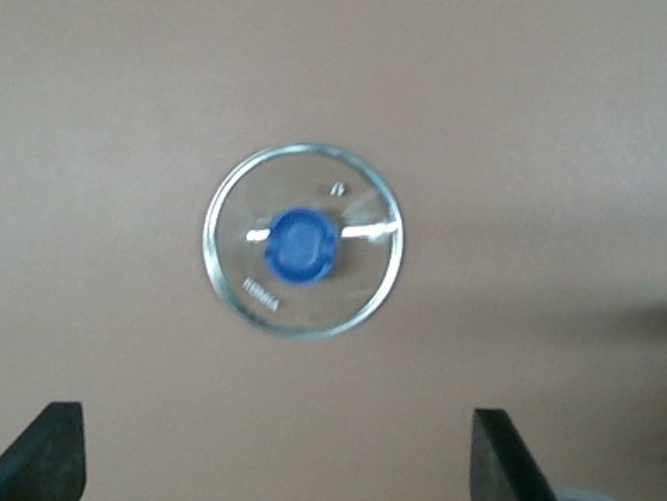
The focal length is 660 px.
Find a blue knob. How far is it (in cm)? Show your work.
Pixel: (302, 244)
Edge pixels: (296, 284), (306, 208)
Span in pixels = √((306 − 296)² + (284 − 208)²) = 77 px
Physical span ≈ 6.1 cm
Depth = focal length × physical span / span in pixels = 660 × 6.1 / 77 = 52.3 cm
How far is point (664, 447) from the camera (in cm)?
57.6
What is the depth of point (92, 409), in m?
0.58
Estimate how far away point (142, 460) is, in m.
0.58
